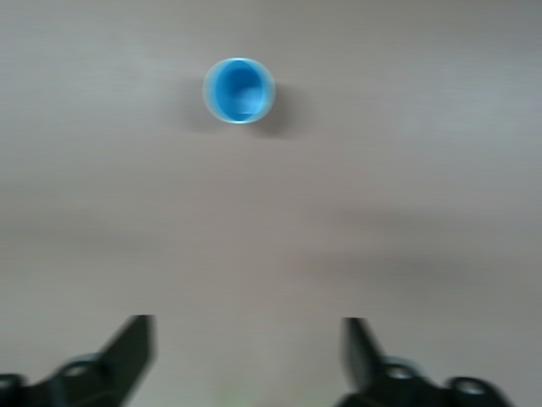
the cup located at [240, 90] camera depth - 502 mm
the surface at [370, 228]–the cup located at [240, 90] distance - 310 mm
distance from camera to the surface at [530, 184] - 534 mm
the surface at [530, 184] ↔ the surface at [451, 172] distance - 136 mm
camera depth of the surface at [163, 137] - 521 mm
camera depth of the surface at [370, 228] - 553 mm
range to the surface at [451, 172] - 530 mm
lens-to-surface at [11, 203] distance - 547 mm
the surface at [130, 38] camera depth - 488 mm
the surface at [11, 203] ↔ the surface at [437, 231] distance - 723 mm
